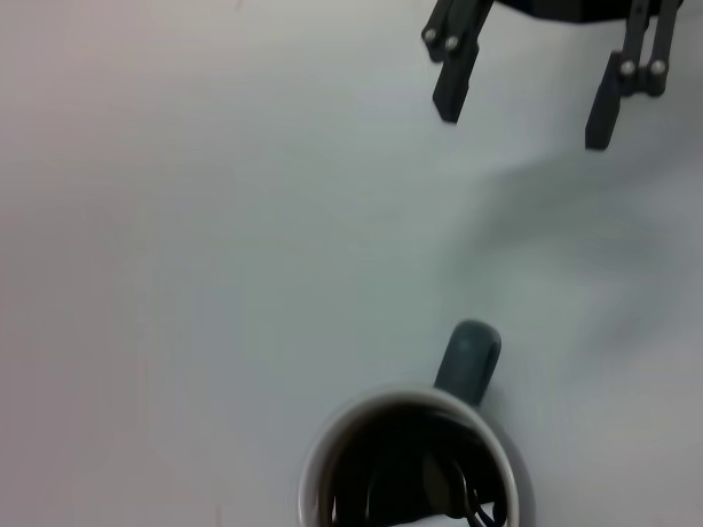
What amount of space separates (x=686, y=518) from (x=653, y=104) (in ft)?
0.660

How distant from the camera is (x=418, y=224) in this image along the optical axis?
0.370m

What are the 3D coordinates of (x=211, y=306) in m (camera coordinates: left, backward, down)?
(0.076, -0.380, 0.024)

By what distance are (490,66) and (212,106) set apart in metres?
0.163

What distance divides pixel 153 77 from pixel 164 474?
238 millimetres

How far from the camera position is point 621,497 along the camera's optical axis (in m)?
0.307

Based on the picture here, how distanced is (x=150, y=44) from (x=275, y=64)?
0.283 feet

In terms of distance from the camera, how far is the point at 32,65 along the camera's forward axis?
457 mm

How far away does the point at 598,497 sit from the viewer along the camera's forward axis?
1.015ft

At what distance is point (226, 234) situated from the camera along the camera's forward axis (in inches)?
15.38

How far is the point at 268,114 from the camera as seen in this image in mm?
409

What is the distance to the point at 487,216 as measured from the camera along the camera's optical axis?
363 millimetres

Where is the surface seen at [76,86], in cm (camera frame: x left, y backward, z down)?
(17.3, -44.4, -11.2)

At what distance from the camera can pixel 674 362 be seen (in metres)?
0.319

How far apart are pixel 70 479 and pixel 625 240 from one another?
1.006ft

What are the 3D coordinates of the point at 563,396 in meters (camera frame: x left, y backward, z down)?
(-0.099, -0.327, 0.062)

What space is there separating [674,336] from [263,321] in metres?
0.200

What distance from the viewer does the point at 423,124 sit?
38.8 cm
